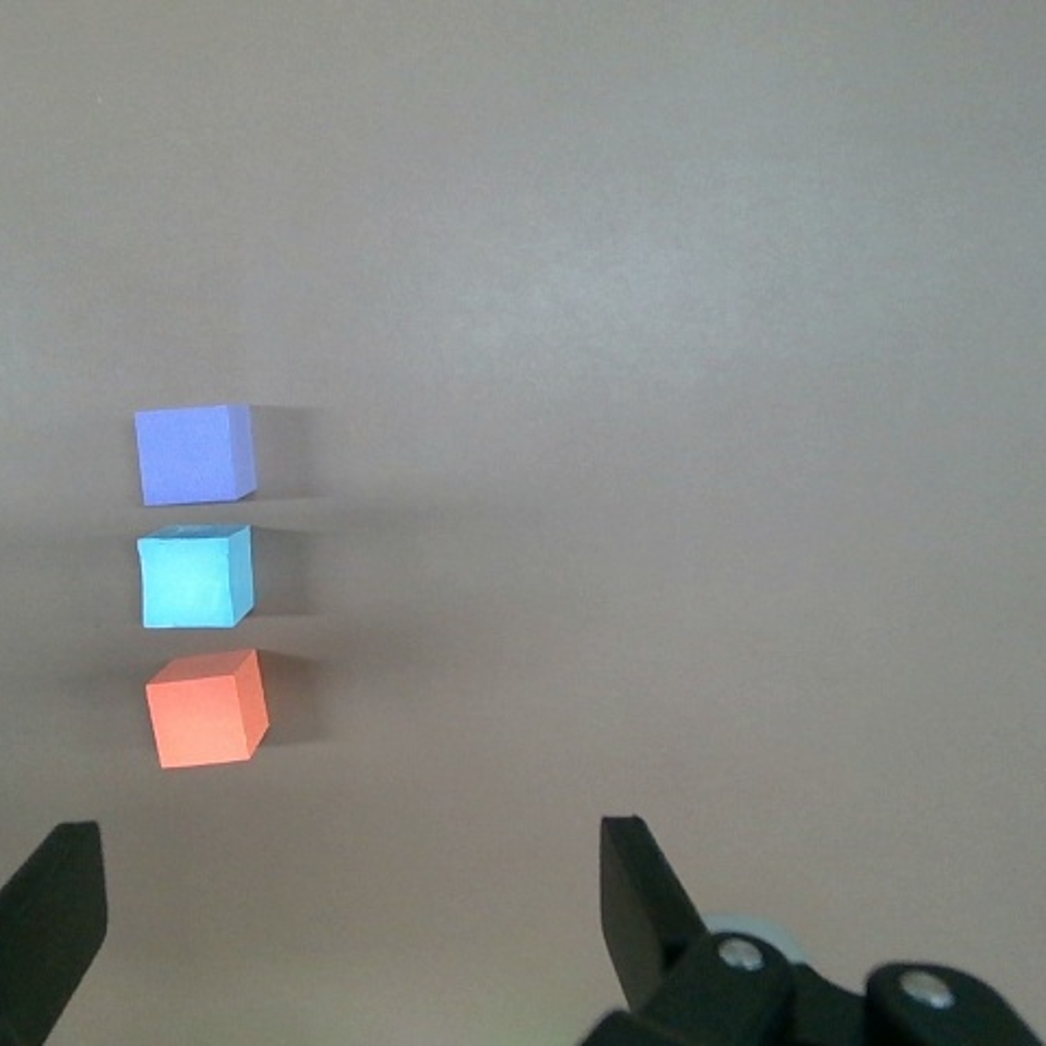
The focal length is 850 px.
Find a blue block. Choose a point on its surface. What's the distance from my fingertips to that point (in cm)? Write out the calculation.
Where the fingertips would meet: pixel (353, 833), depth ≈ 16.4 cm
Blue block: pixel (192, 447), depth ≈ 53.2 cm
Forward = object depth - fingertip depth = 53.2 - 16.4 = 36.8 cm
Right of the fingertips ≈ -12.5 cm
Down from the fingertips ≈ -10.9 cm
Distance = sqrt(forward^2 + right^2 + down^2) = sqrt(36.8^2 + (-12.5)^2 + (-10.9)^2) = 40.4 cm
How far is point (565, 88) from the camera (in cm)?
53.9
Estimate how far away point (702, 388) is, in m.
0.57
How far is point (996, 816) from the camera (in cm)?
60.5
